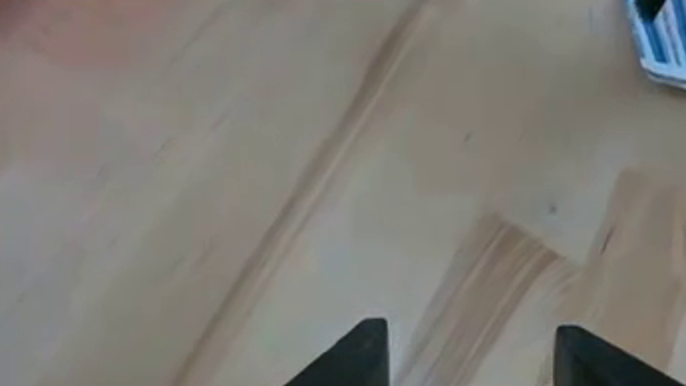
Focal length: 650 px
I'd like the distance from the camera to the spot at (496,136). approx. 237 mm
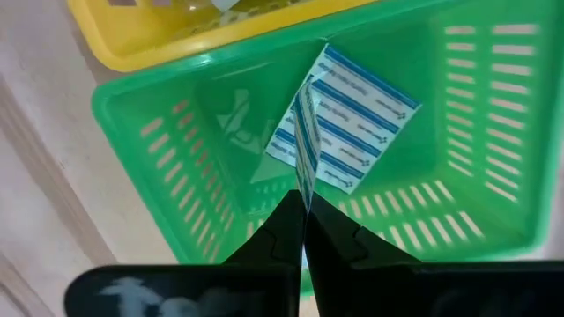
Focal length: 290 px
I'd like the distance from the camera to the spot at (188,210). approx. 126 mm
